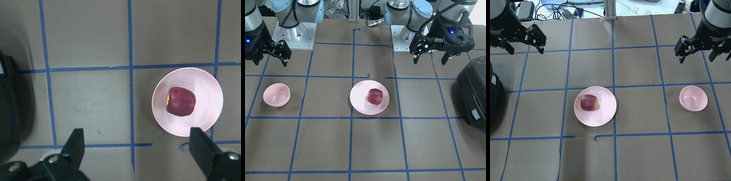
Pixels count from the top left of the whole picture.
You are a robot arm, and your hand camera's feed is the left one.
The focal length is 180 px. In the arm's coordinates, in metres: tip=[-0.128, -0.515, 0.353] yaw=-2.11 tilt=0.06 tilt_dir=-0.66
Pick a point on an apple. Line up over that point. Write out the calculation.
Apple: pixel (181, 101)
Spot straight below the gripper: (129, 85)
Offset right in the image ≈ 0.128 m
Offset up in the image ≈ -0.032 m
Image right, in the arm's axes = (cos(yaw), sin(yaw)) = (cos(-2.11), sin(-2.11)) = (-0.513, -0.858)
Image up, in the arm's axes = (-sin(yaw), cos(yaw)) = (0.858, -0.513)
Move = offset right · image right + offset up · image up = 0.128 · (-0.513, -0.858) + (-0.032) · (0.858, -0.513) = (-0.093, -0.093) m
Target = tip + move = (-0.128, -0.515) + (-0.093, -0.093) = (-0.221, -0.608) m
Distance to move = √((-0.093)² + (-0.093)²) = 0.132 m
Already lined up (within 0.02 m)? 0.132 ≥ 0.02, so no
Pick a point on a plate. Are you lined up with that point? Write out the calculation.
Plate: pixel (205, 81)
Spot straight below the gripper: (129, 85)
Offset right in the image ≈ 0.213 m
Offset up in the image ≈ 0.011 m
Image right, in the arm's axes = (cos(yaw), sin(yaw)) = (cos(-2.11), sin(-2.11)) = (-0.513, -0.858)
Image up, in the arm's axes = (-sin(yaw), cos(yaw)) = (0.858, -0.513)
Move = offset right · image right + offset up · image up = 0.213 · (-0.513, -0.858) + 0.011 · (0.858, -0.513) = (-0.100, -0.188) m
Target = tip + move = (-0.128, -0.515) + (-0.100, -0.188) = (-0.228, -0.703) m
Distance to move = √((-0.100)² + (-0.188)²) = 0.213 m
Lined up (within 0.02 m)? 0.213 ≥ 0.02, so no
